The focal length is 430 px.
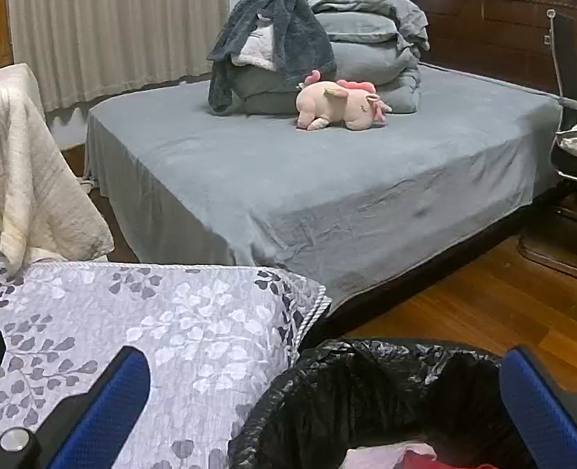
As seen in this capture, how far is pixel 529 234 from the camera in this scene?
1.52 m

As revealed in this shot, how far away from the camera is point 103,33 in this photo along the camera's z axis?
7.345 ft

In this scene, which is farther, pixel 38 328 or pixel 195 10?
pixel 195 10

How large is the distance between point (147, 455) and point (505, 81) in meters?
2.45

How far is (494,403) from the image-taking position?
39.9 cm

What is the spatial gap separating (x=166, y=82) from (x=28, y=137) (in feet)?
7.14

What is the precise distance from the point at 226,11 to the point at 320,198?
226.7 centimetres

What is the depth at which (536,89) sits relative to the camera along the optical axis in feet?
6.37

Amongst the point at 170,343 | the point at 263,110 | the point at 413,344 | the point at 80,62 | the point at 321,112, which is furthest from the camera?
the point at 80,62

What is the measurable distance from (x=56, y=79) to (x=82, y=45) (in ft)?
0.84

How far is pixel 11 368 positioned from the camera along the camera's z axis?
45.4cm

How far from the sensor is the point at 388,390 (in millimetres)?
426

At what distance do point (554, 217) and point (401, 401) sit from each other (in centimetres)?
162.4

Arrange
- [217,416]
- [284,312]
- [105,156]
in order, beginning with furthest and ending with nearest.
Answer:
[105,156]
[284,312]
[217,416]

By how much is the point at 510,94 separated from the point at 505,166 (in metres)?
0.70

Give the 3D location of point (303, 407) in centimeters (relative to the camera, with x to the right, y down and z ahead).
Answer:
(1.3, 17.0, 39.8)

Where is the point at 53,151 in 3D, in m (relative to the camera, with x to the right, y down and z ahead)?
(-0.453, -0.157, 0.722)

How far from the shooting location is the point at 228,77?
158.8 centimetres

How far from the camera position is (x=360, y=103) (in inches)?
51.02

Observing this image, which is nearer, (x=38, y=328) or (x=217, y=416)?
(x=217, y=416)

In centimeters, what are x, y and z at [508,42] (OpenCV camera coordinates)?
(121.6, -108.9, 200.0)

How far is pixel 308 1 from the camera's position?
146.4cm

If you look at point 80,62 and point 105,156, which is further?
point 80,62
